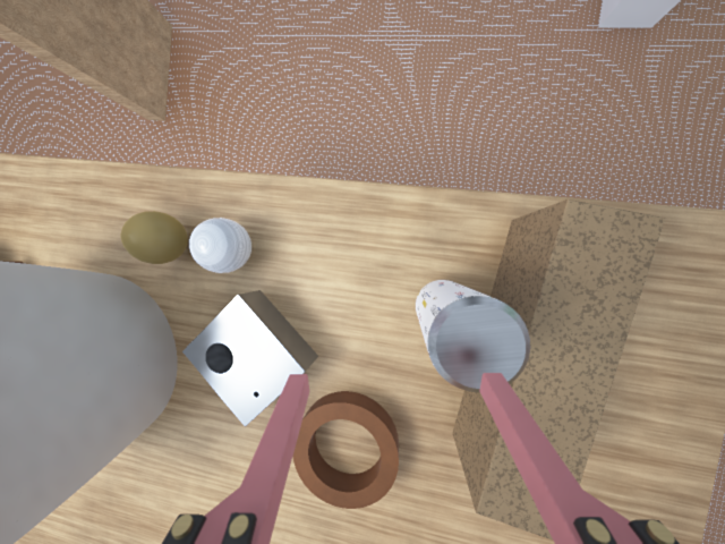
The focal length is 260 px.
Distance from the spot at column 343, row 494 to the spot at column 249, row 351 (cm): 17.6
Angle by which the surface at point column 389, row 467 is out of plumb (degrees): 90
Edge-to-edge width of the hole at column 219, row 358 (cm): 3.2
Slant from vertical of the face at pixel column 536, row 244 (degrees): 0
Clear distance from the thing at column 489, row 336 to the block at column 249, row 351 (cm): 11.8
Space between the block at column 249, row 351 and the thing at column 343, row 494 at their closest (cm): 3.5
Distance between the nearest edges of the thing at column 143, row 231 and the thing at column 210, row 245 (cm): 2.2
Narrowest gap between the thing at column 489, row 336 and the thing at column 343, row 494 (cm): 10.0
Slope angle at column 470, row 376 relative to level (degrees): 0
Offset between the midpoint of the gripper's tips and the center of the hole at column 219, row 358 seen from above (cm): 18.2
